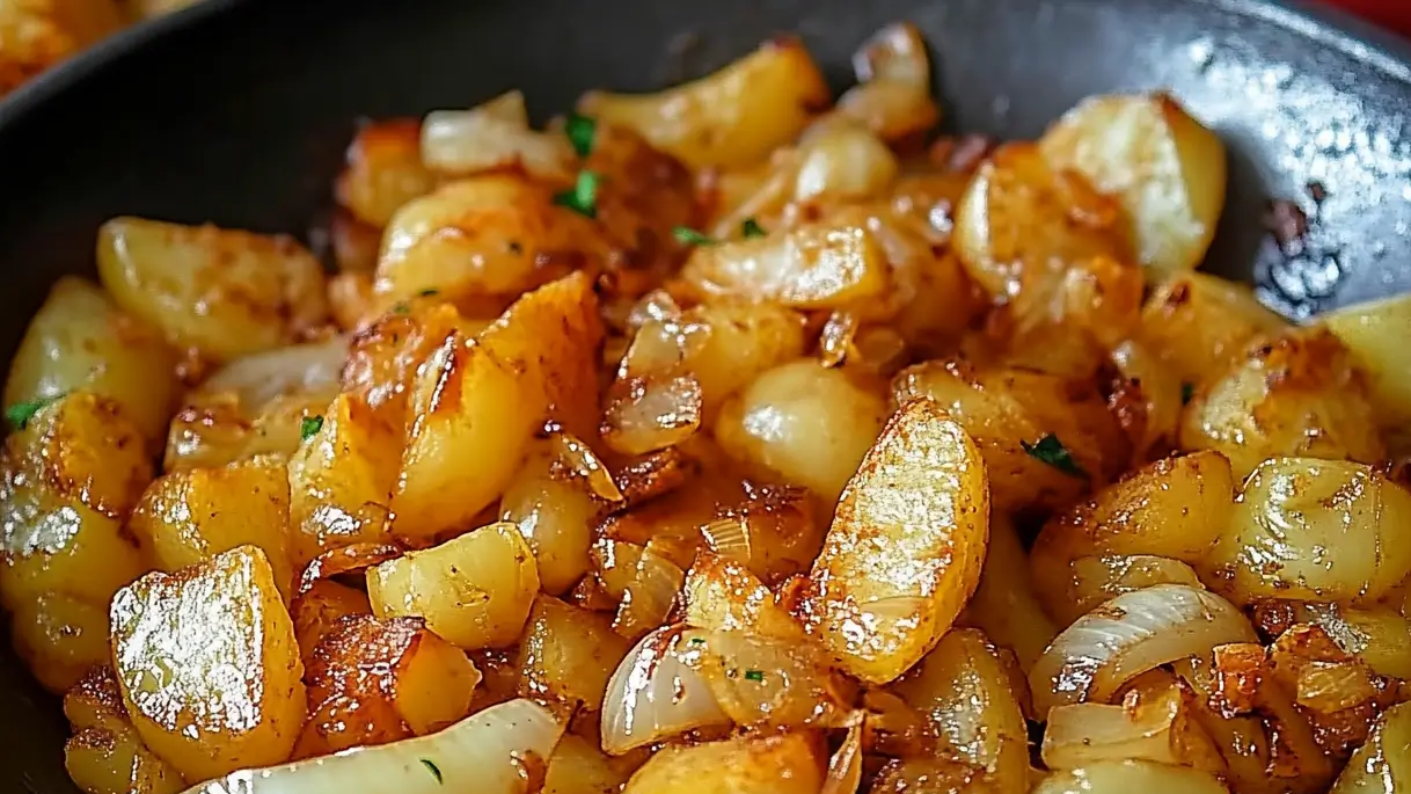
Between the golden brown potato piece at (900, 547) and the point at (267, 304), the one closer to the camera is the golden brown potato piece at (900, 547).
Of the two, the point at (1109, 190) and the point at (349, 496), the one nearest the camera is the point at (349, 496).
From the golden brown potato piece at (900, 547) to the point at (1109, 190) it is 138 millimetres.
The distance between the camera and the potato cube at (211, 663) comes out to 381 millimetres.
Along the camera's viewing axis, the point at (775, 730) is 372 millimetres out.
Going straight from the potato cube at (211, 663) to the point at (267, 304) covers 123 millimetres.
